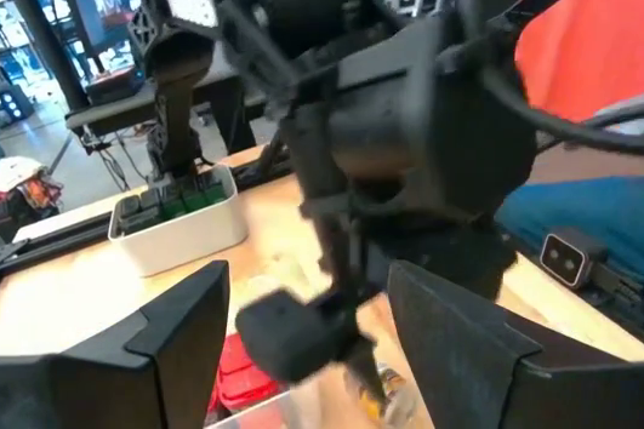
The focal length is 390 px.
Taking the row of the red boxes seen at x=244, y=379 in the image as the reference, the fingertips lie above it.
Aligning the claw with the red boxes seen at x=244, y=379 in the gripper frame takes 3 centimeters to the left and 17 centimeters down.
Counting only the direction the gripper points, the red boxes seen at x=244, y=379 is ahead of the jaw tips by 15 centimeters.
